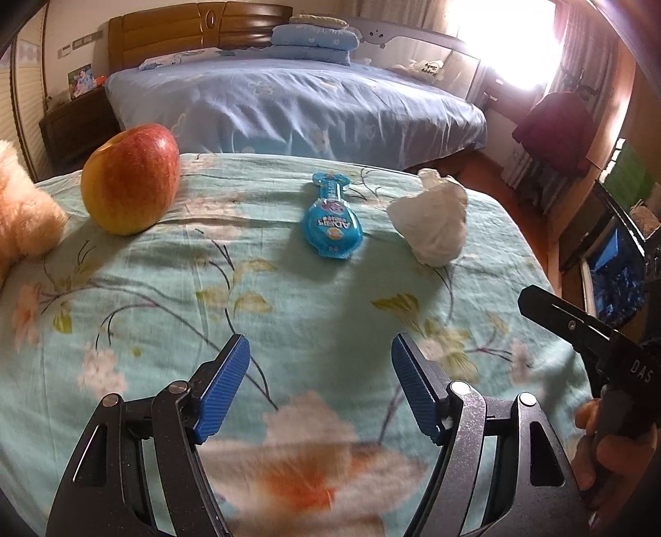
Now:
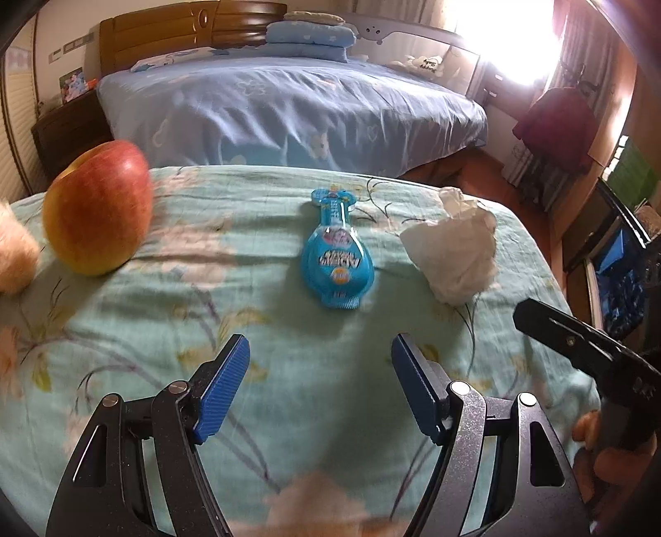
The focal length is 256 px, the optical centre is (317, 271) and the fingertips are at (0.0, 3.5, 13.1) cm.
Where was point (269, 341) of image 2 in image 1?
[275, 283]
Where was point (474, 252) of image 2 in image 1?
[444, 216]
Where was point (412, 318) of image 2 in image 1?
[395, 274]
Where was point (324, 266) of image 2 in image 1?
[321, 226]
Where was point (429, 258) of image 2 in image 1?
[409, 224]
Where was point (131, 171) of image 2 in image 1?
[167, 147]
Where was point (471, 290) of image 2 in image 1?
[445, 250]
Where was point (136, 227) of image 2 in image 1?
[167, 193]
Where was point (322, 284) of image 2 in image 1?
[319, 241]
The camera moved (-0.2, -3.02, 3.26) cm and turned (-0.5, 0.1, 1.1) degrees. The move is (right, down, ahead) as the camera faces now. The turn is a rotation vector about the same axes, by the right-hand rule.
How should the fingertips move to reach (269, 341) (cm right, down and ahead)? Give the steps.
In image 1: (275, 283)
Lens distortion: small
With the camera's turn undone = (275, 283) rotated by (0.5, -0.1, -1.1) degrees = (275, 282)
Parallax in y = 282 - 341 = -59 px
Pixels from centre = 282 - 271 = 11 px
Depth = (focal length · move down - pixels from centre · move ahead) / parallax = (256 · (-3.02) - 11 · 3.26) / (-59) = (-773.12 - 35.86) / (-59) = -808.98 / (-59) = 13.7 cm
Right of the camera ≈ -2.7 cm
Down from the camera ≈ 3.9 cm
From the fingertips = (right, down, depth) - fingertips = (-2.7, 3.9, 13.7) - (0.0, 3.5, 13.1) = (-2.7, 0.4, 0.6) cm
Is that point where the fingertips would close? maybe
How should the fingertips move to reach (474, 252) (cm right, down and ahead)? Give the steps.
In image 1: (444, 216)
Lens distortion: too large to triangulate
Estimated depth ≈ 12.7 cm
Right of the camera ≈ 9.0 cm
Down from the camera ≈ -1.1 cm
From the fingertips = (right, down, depth) - fingertips = (9.0, -1.1, 12.7) - (0.0, 3.5, 13.1) = (9.0, -4.6, -0.4) cm
Is that point where the fingertips would close? no
